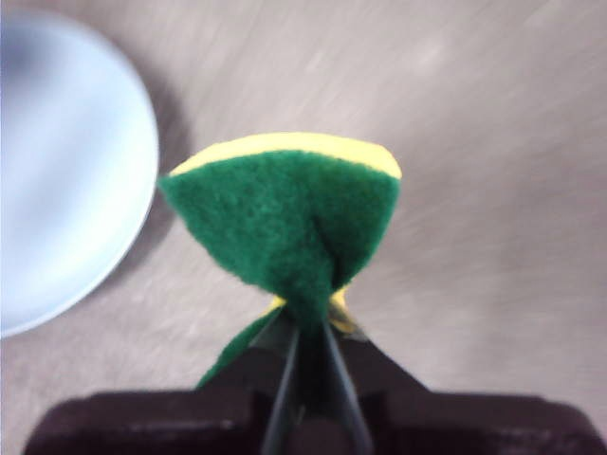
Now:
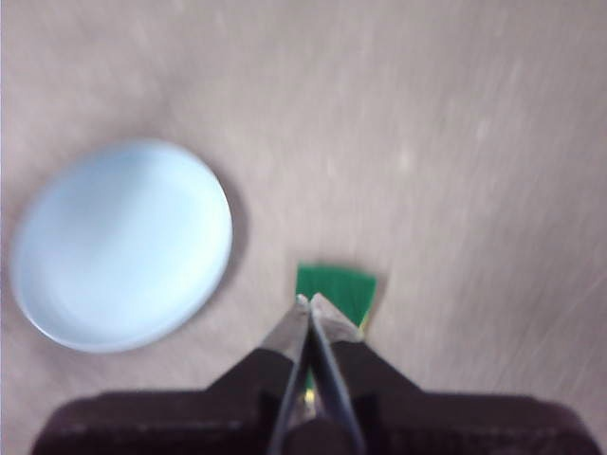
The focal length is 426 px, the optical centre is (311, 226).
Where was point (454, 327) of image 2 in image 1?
[493, 312]
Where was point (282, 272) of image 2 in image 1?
hidden
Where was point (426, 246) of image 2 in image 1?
[458, 190]
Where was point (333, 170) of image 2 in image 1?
[323, 63]
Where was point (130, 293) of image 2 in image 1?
[9, 251]
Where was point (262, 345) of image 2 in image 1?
on the gripper
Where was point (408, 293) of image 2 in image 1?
[428, 260]
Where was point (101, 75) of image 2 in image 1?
out of view
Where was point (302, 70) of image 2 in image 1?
out of view
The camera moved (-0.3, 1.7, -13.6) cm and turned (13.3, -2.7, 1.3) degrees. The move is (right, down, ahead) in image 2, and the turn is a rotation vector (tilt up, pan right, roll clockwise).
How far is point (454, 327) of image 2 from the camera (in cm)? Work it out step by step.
Same point in image 1: (493, 312)
Lens distortion: small
Without the rotation = (493, 312) rotated by (-13.3, 2.7, -1.3) degrees = (536, 420)
Disparity in y = 420 − 327 = 93 px
Pixels from centre = 420 − 226 = 194 px
Depth = (focal length × move down − pixels from centre × move ahead) / disparity = (426 × 1.7 − 194 × (-13.6)) / 93 = (724.2 − (-2638.4)) / 93 = 3362.6 / 93 = 36.2 cm
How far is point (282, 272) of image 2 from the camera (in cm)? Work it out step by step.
Same point in image 1: hidden, so can't triangulate
Estimated depth ≈ 39.5 cm
